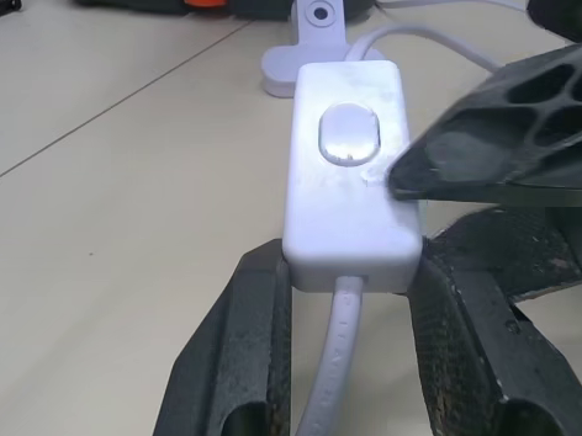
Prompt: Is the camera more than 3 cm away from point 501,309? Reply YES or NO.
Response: YES

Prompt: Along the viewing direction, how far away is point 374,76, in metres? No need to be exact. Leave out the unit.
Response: 0.11

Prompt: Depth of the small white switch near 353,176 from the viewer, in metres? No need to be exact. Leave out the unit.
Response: 0.09

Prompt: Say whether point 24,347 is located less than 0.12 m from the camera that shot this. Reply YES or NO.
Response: NO

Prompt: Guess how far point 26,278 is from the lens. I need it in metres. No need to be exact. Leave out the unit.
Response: 0.19

